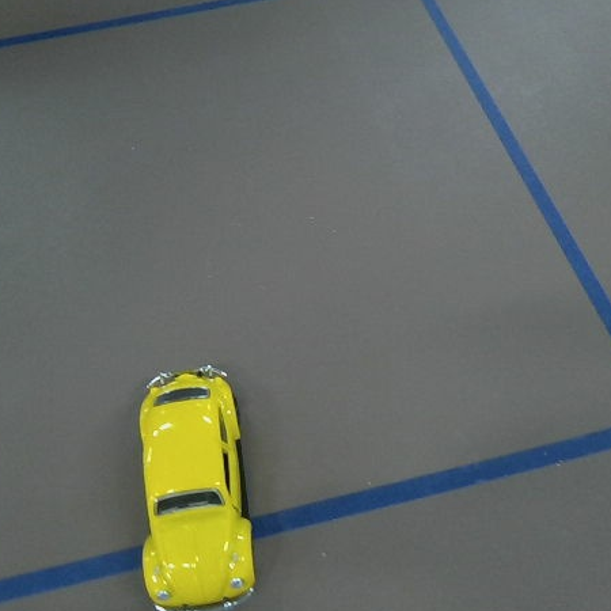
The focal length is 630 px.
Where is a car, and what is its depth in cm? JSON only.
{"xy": [198, 558], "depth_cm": 26.8}
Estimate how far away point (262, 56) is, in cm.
46.7
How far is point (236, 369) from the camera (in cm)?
33.7
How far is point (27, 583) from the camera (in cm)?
28.5
